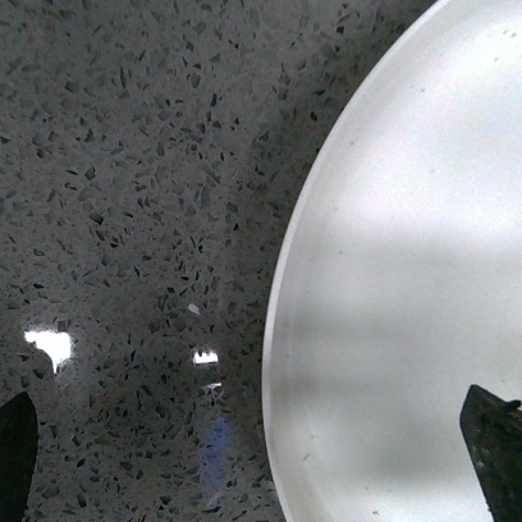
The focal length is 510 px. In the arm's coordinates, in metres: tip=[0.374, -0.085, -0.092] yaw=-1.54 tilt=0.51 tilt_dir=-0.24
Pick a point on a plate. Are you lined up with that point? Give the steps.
Plate: pixel (447, 186)
Spot straight below the gripper: (228, 391)
Offset right in the image ≈ 0.051 m
Offset up in the image ≈ 0.049 m
Image right, in the arm's axes = (cos(yaw), sin(yaw)) = (cos(-1.54), sin(-1.54)) = (0.031, -1.000)
Image up, in the arm's axes = (-sin(yaw), cos(yaw)) = (1.000, 0.031)
Move = offset right × image right + offset up × image up = 0.051 × (0.031, -1.000) + 0.049 × (1.000, 0.031) = (0.051, -0.049) m
New position = tip + move = (0.374, -0.085) + (0.051, -0.049) = (0.425, -0.134) m
Distance to move = √(0.051² + (-0.049)²) = 0.071 m
Lined up (within 0.02 m)? 0.071 ≥ 0.02, so no
